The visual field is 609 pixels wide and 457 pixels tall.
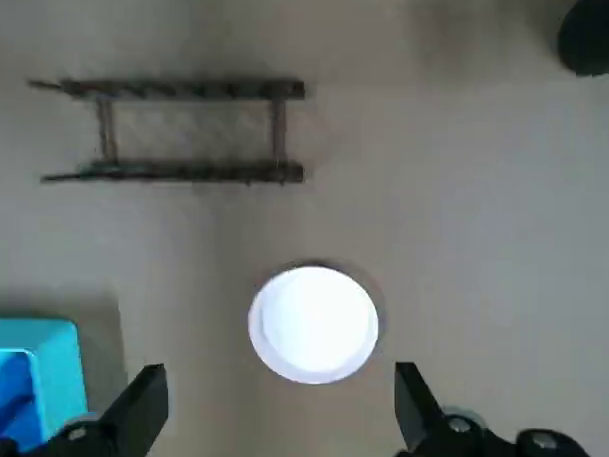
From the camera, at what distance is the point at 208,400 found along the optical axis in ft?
2.02

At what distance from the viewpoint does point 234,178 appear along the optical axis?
523 millimetres

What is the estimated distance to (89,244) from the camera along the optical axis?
1.869 ft

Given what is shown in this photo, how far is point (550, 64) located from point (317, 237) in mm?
370

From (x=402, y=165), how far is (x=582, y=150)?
0.769 feet

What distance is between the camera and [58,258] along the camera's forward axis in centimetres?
57.8

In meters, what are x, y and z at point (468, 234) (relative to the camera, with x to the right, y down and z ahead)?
(0.228, 0.008, 0.536)

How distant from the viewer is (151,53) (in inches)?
19.93

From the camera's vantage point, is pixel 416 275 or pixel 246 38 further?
pixel 416 275

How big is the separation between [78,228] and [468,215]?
0.56 meters

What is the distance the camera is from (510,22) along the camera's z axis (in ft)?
1.56

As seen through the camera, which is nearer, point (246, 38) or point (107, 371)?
point (246, 38)

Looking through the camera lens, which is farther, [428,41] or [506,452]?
[428,41]

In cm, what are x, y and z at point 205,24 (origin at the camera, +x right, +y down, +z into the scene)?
(-12.7, -26.2, 49.5)

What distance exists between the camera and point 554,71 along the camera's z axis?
48.5 centimetres

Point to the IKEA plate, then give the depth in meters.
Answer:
[312,324], 0.578 meters

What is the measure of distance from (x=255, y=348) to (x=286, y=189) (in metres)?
0.25

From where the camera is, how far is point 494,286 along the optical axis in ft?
1.81

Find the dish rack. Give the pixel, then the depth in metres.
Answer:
[179, 131], 0.526 metres
